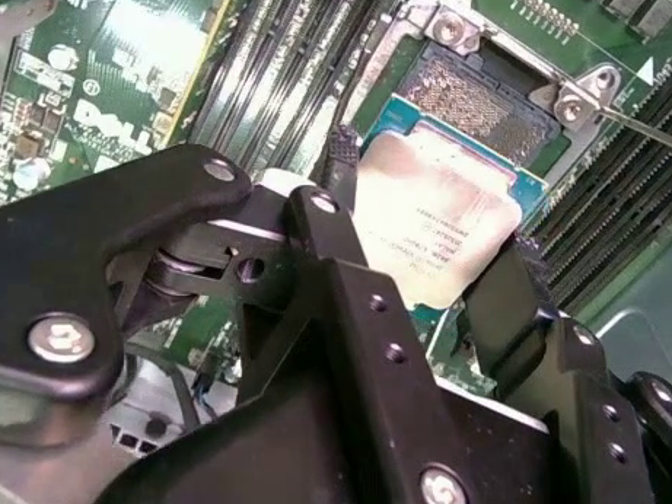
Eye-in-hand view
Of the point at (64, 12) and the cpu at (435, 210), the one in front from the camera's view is the cpu at (435, 210).
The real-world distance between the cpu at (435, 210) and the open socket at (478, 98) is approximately 0.058 m.
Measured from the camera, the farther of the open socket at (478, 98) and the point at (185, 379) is the point at (185, 379).
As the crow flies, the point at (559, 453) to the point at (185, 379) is 0.196 m.
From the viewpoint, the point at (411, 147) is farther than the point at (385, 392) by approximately 0.064 m.
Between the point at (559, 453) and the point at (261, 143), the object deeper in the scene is the point at (261, 143).
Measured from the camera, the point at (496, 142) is 0.187 m away.
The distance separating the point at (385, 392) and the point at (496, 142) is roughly 0.136 m.
